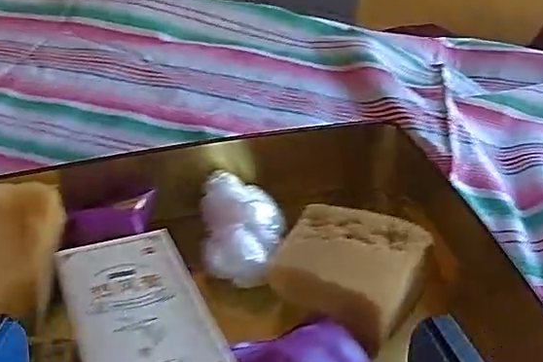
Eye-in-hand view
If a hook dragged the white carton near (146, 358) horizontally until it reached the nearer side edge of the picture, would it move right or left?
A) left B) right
A

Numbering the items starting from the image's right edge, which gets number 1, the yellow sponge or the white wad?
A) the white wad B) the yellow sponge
B

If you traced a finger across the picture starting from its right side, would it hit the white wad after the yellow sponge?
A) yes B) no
A

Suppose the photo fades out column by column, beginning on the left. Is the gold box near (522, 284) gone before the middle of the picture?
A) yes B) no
B

